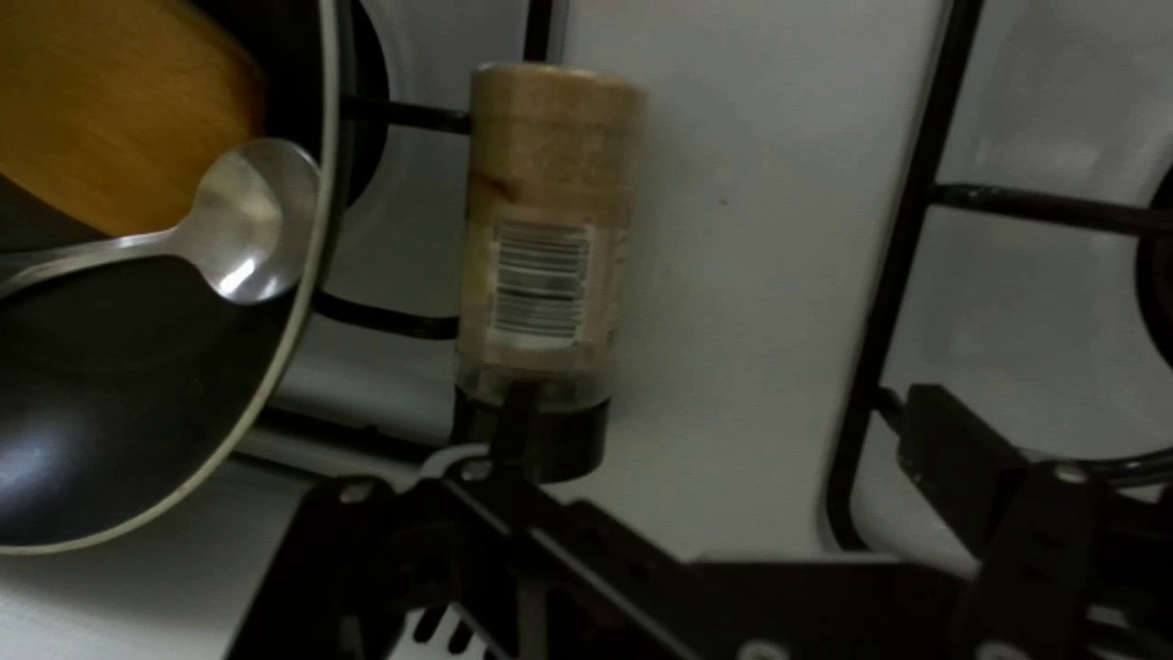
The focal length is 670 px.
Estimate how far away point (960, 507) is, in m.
0.134
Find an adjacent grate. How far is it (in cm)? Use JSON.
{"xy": [413, 116], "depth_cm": 18.5}
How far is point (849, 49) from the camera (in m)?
0.182
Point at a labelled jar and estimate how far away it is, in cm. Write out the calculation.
Position in the image: (549, 275)
Opposite edges: (462, 264), (618, 282)
Apparent size = sqrt((618 - 462)^2 + (282 - 264)^2) = 157 px
Physical size ≈ 4.2 cm
Depth = focal length * physical size / apparent size = 670 * 4.2 / 157 = 17.9 cm
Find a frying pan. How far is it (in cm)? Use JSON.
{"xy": [137, 367], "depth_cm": 20.8}
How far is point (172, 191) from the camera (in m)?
0.184
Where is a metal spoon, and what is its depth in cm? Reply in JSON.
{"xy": [244, 219], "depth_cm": 17.3}
